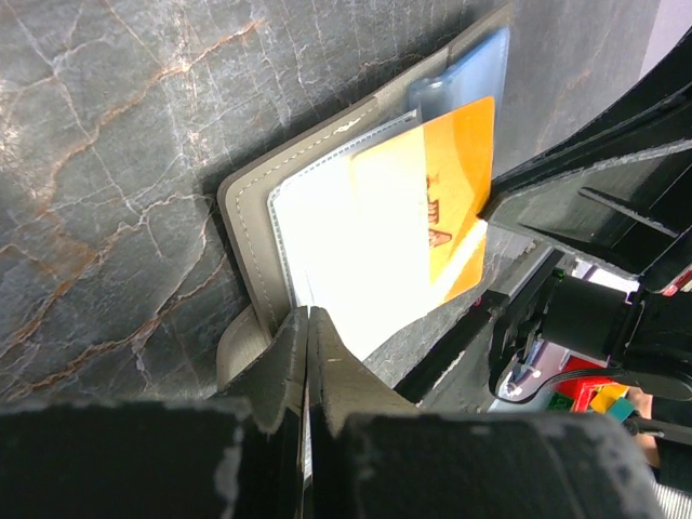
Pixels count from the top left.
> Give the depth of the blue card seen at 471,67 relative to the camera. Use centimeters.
17.5 centimeters
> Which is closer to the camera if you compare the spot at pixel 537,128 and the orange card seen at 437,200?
the orange card seen at 437,200
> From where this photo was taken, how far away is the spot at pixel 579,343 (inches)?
15.7 inches
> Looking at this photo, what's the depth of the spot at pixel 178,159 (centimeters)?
10.3 centimeters
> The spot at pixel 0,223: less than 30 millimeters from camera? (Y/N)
N
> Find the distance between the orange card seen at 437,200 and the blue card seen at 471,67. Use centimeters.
5.3 centimeters
